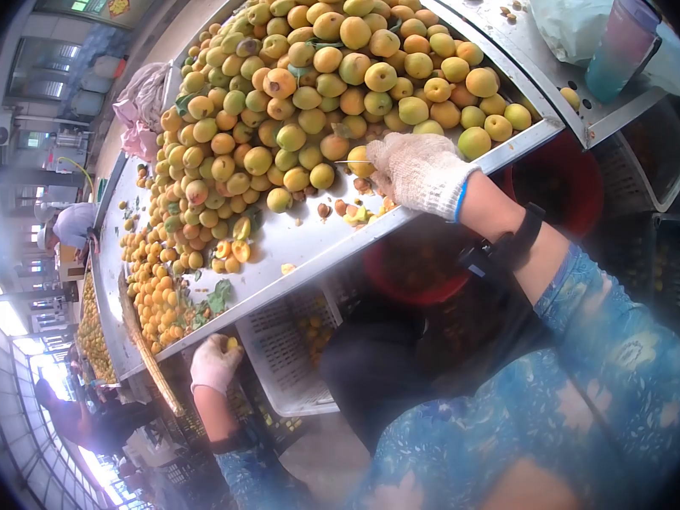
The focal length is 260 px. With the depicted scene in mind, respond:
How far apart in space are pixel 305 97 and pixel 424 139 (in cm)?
20.0

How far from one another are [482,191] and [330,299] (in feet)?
1.405

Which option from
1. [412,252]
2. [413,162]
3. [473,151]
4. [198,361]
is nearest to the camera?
[413,162]

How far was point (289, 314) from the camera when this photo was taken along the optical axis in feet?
3.009

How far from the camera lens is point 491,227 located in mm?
219

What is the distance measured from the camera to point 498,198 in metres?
0.215

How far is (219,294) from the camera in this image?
556 mm

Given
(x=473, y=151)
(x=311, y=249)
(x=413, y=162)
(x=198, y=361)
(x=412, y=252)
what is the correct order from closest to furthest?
(x=413, y=162) < (x=473, y=151) < (x=198, y=361) < (x=311, y=249) < (x=412, y=252)

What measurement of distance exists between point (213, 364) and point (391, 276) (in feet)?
1.470

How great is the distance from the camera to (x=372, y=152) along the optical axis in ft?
0.934

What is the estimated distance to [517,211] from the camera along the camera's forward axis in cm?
21.3

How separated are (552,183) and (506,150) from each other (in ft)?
1.335

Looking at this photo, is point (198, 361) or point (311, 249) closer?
point (198, 361)

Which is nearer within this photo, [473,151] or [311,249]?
[473,151]

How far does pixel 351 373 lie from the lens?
35.0cm

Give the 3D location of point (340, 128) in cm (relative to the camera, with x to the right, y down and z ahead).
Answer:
(0.1, -19.9, 38.1)

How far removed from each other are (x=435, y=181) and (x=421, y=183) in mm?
15

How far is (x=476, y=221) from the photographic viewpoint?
0.741ft

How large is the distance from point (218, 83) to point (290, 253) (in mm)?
364

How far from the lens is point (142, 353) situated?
70.9 centimetres

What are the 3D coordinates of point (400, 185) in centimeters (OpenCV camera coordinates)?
(6.4, -7.2, 26.4)

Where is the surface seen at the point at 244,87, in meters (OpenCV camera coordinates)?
(-0.170, -0.298, 0.378)

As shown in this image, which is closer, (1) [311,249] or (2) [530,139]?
(2) [530,139]
